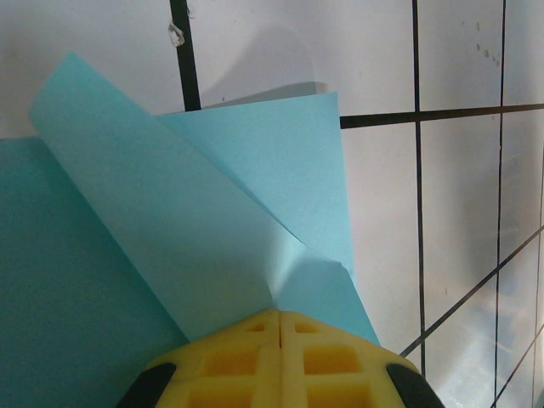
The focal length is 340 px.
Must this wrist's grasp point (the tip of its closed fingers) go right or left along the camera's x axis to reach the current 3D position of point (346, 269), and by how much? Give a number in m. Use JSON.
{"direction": "right", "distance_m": 0.024}

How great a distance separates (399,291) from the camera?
13.8 centimetres

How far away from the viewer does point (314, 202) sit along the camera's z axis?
0.101 metres

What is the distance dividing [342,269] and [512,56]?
0.189 meters

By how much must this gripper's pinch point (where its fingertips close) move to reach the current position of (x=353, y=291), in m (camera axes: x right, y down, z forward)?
(0.027, -0.005, 0.021)

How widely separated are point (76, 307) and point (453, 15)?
7.07 inches

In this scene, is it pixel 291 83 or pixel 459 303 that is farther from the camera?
pixel 459 303

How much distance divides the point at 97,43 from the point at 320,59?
0.061m

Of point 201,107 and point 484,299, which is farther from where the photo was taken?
point 484,299

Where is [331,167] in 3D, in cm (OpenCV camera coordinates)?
(1.9, -1.2, 10.4)

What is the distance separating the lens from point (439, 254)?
15.9 cm

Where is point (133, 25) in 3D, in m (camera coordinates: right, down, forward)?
(-0.027, -0.035, 0.065)

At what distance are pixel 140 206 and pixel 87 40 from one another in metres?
0.032

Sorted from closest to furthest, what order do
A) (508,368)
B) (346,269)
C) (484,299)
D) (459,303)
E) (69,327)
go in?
(69,327) → (346,269) → (459,303) → (484,299) → (508,368)

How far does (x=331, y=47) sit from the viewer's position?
0.331 feet

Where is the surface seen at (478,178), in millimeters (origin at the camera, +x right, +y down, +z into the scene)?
(114, -15, 182)

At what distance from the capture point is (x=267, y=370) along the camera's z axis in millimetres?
63

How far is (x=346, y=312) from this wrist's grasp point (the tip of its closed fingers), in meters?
0.031

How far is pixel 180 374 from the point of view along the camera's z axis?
61mm

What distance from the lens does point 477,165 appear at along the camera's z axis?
0.180 m

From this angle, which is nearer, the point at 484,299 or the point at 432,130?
the point at 432,130

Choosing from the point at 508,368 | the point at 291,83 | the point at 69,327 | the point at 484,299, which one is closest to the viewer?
the point at 69,327

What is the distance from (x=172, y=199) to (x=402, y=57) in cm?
10.5

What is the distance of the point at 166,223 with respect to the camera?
0.070m

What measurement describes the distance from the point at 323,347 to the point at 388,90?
0.093 meters

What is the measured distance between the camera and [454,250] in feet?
0.557

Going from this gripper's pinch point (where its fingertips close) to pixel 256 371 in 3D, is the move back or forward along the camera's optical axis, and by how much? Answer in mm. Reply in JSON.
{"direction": "back", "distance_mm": 32}
